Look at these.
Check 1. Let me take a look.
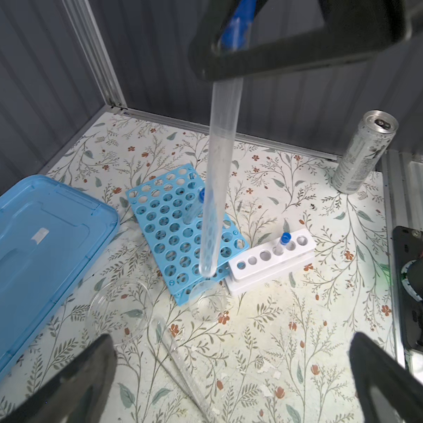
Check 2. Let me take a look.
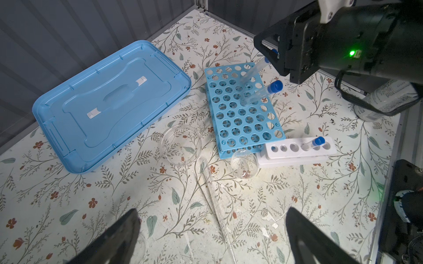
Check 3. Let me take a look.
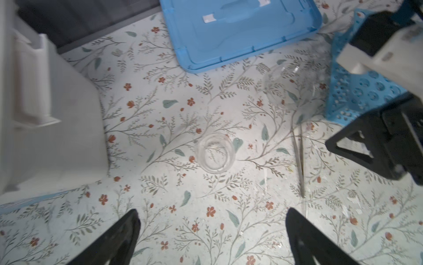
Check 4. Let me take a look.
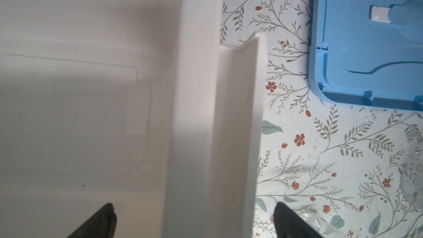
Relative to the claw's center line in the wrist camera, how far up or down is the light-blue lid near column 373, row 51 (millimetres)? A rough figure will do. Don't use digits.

up sixty-eight millimetres

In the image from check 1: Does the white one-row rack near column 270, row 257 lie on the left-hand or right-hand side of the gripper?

right

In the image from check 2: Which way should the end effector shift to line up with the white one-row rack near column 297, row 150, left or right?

right

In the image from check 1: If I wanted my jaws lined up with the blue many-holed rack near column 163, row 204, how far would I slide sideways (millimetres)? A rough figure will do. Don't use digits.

left one hundred eleven millimetres

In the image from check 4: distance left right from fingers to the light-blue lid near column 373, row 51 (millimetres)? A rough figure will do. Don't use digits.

right two hundred fifty-five millimetres

